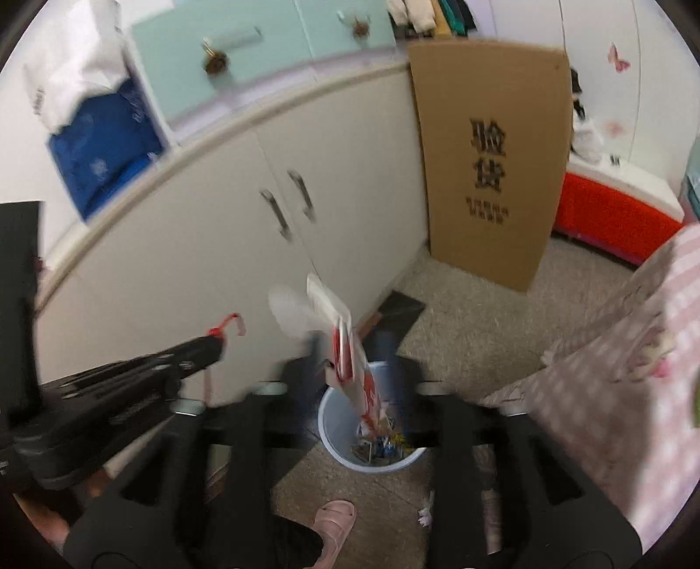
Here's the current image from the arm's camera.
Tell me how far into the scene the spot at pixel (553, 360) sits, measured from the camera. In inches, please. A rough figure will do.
Approx. 14in.

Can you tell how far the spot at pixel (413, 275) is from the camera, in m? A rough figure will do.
Approx. 1.06m.

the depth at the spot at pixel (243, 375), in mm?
Approx. 569mm.

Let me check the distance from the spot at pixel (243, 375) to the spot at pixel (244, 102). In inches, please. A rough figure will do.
Approx. 24in.

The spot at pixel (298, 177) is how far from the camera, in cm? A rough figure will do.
Approx. 49cm.

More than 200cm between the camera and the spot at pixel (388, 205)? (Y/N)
N.

